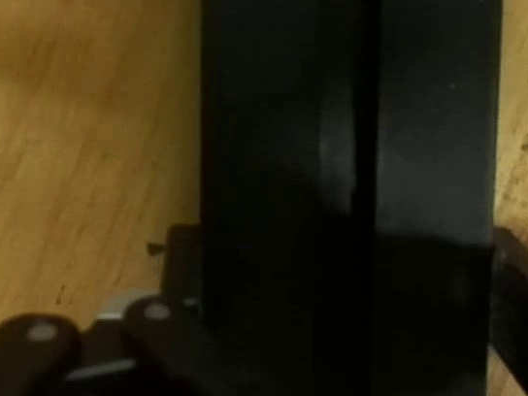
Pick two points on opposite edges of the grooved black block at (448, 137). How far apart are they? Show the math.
Physical size ~ 2.4 cm
Opposite edges: (377, 135), (494, 139)
Size in pixels = sqrt((494 - 377)**2 + (139 - 135)**2) = 117 px
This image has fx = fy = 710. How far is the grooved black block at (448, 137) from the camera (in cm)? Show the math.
Distance from the camera = focal length * physical size / size in pixels = 710 * 2.4 / 117 = 14.6 cm
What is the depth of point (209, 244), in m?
0.148
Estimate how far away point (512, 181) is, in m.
0.171
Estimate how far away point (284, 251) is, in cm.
14.8
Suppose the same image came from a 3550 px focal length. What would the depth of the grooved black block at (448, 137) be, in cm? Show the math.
Distance from the camera = focal length * physical size / size in pixels = 3550 * 2.4 / 117 = 72.8 cm
